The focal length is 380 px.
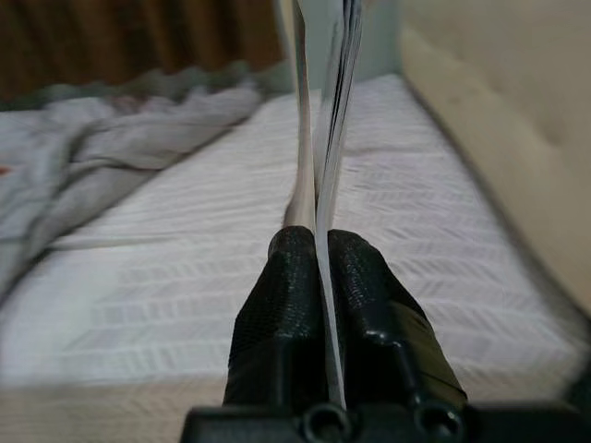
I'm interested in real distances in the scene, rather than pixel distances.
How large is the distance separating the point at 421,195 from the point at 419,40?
1.425 ft

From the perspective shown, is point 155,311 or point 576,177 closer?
point 576,177

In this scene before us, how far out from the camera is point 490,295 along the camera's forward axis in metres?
0.438

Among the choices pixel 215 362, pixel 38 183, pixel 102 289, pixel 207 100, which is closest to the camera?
pixel 215 362

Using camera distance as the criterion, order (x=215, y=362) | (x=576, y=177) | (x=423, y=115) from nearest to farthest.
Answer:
(x=576, y=177), (x=215, y=362), (x=423, y=115)

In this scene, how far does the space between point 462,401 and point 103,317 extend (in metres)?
0.546

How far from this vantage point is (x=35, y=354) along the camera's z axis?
0.481 metres

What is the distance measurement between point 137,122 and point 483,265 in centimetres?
75.6

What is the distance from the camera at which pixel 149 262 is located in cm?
58.9

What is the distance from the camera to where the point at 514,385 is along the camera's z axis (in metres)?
0.400

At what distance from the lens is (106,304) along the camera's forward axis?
53.0cm

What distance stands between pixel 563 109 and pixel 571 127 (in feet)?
0.074

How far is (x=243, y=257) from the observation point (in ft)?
1.846

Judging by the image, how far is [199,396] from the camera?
17.36 inches

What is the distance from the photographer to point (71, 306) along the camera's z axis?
1.753 ft

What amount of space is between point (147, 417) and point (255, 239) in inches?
10.94

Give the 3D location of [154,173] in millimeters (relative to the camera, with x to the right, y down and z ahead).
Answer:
(-325, -103, 856)

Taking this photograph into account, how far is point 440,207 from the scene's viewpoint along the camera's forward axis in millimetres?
579

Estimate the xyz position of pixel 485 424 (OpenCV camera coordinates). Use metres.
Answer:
(0.026, 0.028, 0.051)

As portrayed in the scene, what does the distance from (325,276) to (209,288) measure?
474mm

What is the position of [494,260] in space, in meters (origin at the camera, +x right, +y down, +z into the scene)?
(0.252, 0.054, 0.476)

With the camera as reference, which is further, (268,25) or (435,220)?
(268,25)
